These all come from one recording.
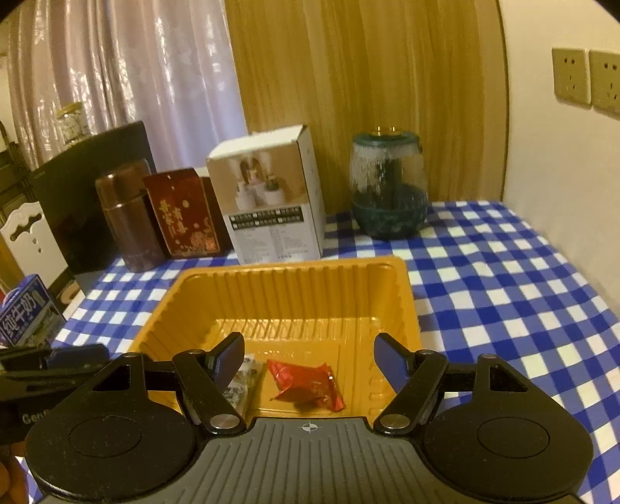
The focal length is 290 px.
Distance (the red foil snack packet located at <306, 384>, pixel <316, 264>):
5.3 inches.
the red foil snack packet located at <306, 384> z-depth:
9.2 inches.
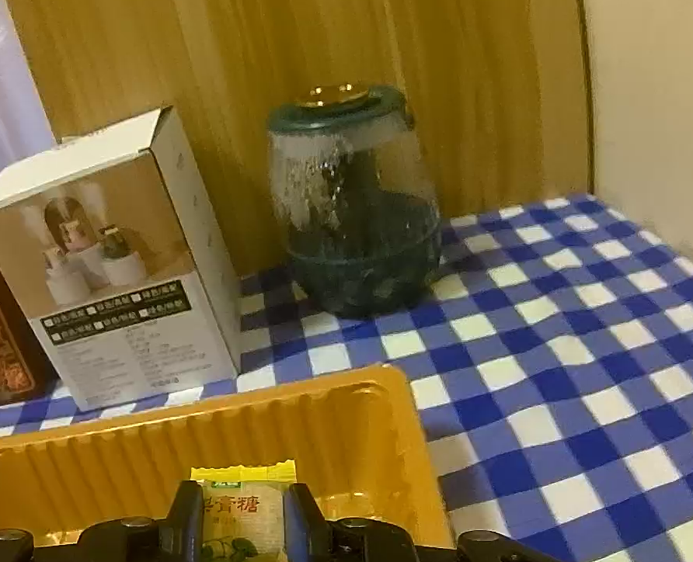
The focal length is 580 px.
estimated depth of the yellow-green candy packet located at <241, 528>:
4.8 inches.
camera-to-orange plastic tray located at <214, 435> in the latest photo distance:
11.7 inches.
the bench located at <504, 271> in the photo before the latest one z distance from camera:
13.7 inches.
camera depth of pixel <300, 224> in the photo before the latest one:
16.2 inches.
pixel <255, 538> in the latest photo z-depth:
4.8 inches.
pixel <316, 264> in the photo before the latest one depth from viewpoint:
12.5 inches.
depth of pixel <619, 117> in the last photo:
20.6 inches.
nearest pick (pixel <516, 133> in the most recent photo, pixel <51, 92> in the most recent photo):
Pixel <51, 92> in the most recent photo.
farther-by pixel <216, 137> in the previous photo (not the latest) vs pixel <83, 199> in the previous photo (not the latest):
26.8 inches.
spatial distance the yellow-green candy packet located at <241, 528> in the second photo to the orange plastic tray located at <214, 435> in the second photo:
7.2 inches.
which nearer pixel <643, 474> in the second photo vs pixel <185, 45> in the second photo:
Pixel <643, 474> in the second photo.
